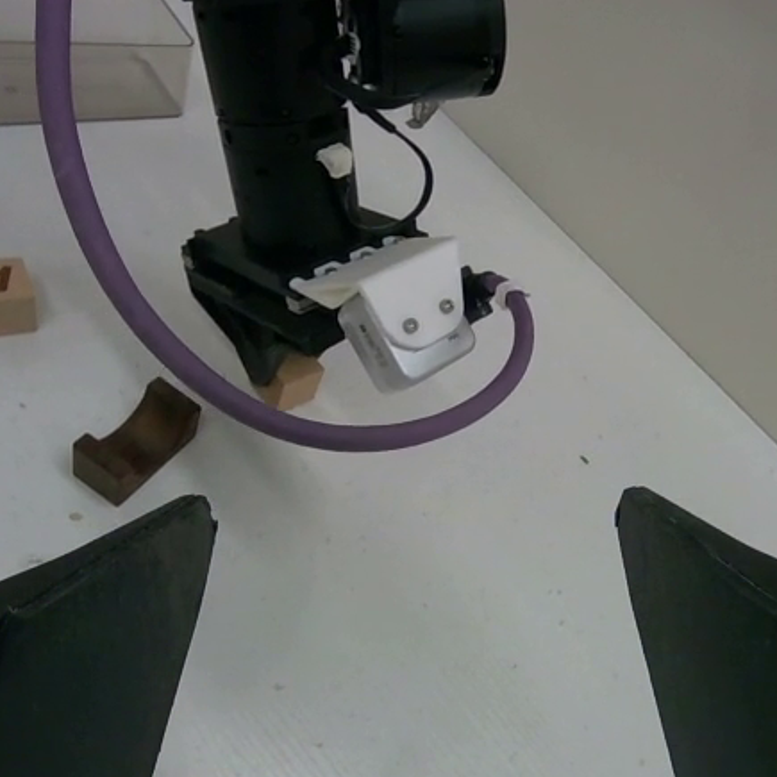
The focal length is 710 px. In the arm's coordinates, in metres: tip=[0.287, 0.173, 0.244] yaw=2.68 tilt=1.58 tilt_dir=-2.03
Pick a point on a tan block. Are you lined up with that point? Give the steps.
Tan block: at (295, 384)
Going straight down, the gripper lands at: (229, 768)
Offset right in the image ≈ -0.005 m, ignoring height (the point only appears right of the landing spot because of the viewpoint)
Offset up in the image ≈ 0.198 m
Image right, in the arm's axes = (cos(yaw), sin(yaw)) = (cos(2.68), sin(2.68)) = (-0.895, 0.445)
Image up, in the arm's axes = (-sin(yaw), cos(yaw)) = (-0.445, -0.895)
Move = offset right * image right + offset up * image up = -0.005 * (-0.895, 0.445) + 0.198 * (-0.445, -0.895) = (-0.084, -0.179) m
Target = tip + move = (0.287, 0.173) + (-0.084, -0.179) = (0.203, -0.006) m
Distance to move = sqrt((-0.084)^2 + (-0.179)^2) = 0.198 m
Lined up (within 0.02 m)? 0.198 >= 0.02, so no
